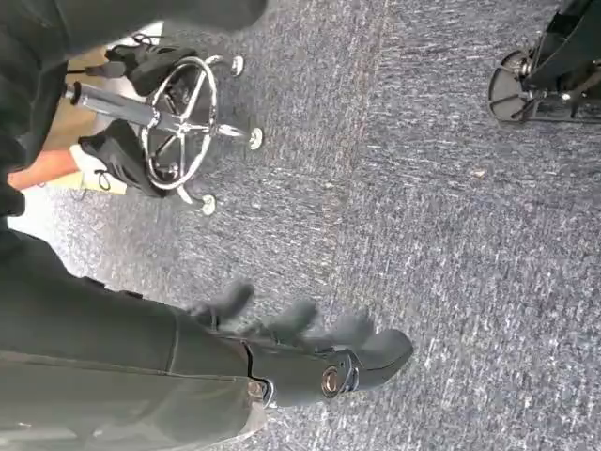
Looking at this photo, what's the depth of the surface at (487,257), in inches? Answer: 22.4
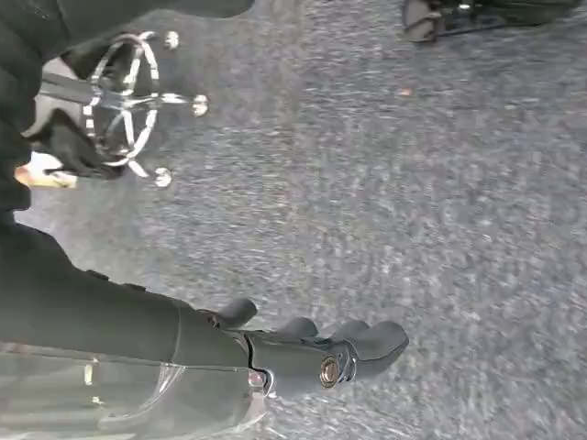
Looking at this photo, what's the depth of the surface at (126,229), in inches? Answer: 44.0
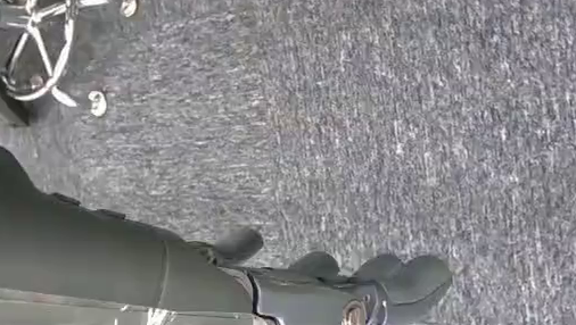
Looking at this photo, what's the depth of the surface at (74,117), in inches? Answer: 41.1
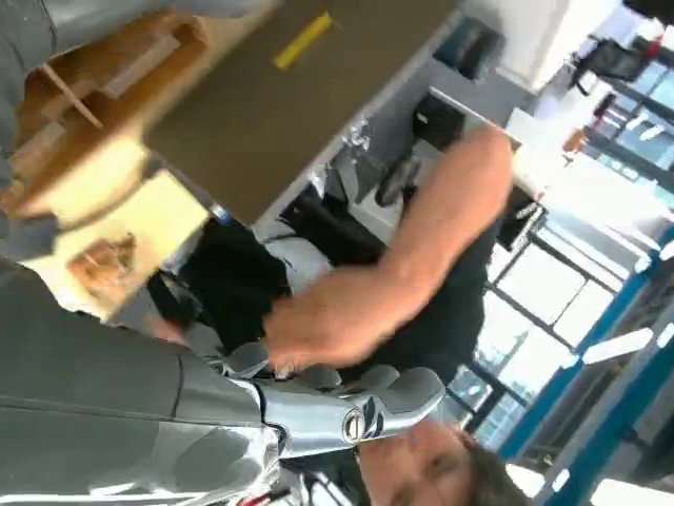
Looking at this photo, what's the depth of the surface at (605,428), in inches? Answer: 151.8
